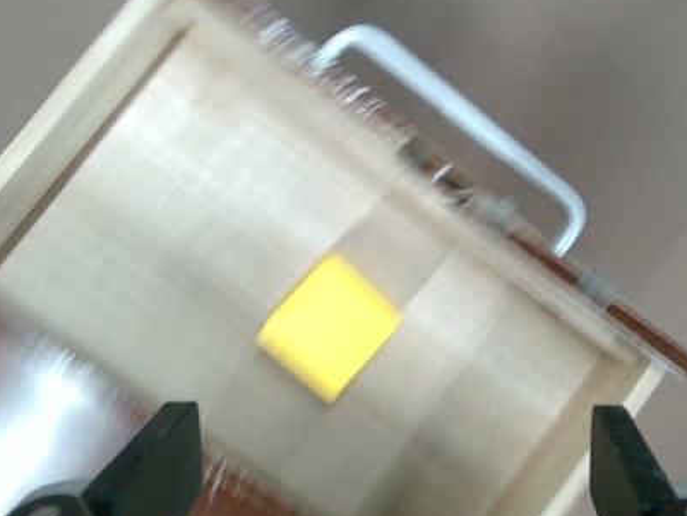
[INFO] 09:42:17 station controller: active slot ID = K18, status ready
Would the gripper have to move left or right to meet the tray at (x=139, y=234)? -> Left
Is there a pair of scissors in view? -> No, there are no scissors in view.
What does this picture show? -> A yellow block sits inside an open wooden drawer with a metal handle, with dark gripper fingers at the bottom edge of the view.
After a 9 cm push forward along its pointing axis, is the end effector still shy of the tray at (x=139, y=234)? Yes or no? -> Yes
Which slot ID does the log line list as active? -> Slot K18
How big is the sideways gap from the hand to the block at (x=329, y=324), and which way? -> Left: 4.2 cm
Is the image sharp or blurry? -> The image is blurry, as if the camera was moving.
